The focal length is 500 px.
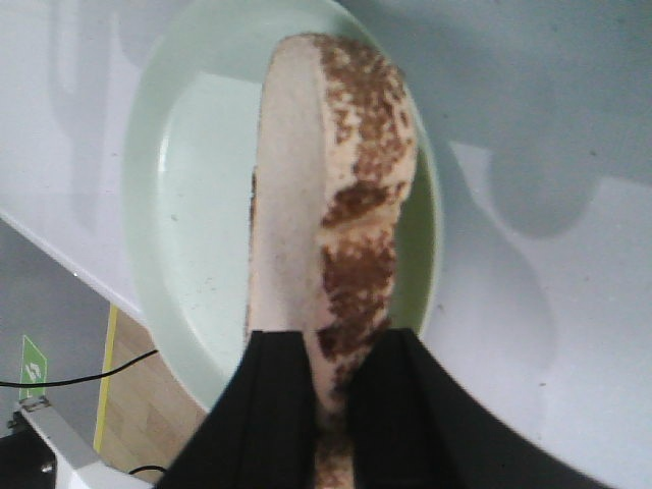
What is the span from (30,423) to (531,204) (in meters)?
0.468

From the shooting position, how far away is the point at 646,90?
5.34 inches

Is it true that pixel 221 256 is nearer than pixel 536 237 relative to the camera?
No

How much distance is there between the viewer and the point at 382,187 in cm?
9.0

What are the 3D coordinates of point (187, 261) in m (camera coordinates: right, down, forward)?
(-0.071, 0.015, 0.264)

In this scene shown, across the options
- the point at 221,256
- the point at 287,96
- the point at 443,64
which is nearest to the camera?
the point at 287,96

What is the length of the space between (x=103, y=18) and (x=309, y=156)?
27.3 centimetres

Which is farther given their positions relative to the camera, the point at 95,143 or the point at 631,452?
the point at 95,143

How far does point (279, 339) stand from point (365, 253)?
0.025 m

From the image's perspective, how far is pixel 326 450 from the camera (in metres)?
0.097

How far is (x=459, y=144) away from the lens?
16.8 cm

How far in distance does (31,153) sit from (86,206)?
3.56 inches

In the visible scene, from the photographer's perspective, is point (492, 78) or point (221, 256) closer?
point (492, 78)

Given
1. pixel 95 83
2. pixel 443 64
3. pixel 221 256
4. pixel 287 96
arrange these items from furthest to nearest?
pixel 95 83 → pixel 221 256 → pixel 443 64 → pixel 287 96

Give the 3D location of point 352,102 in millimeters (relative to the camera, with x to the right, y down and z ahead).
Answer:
(5, -23, 90)

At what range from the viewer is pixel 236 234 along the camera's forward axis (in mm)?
238

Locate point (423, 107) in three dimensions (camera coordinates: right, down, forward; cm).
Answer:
(3.5, -4.3, 17.5)

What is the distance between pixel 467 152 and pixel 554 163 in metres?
0.027

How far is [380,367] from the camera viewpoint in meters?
0.094

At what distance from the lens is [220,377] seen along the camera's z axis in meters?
0.248

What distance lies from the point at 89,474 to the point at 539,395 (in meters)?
0.383

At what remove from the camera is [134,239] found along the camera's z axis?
0.883 feet

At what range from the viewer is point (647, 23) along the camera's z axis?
0.439 ft
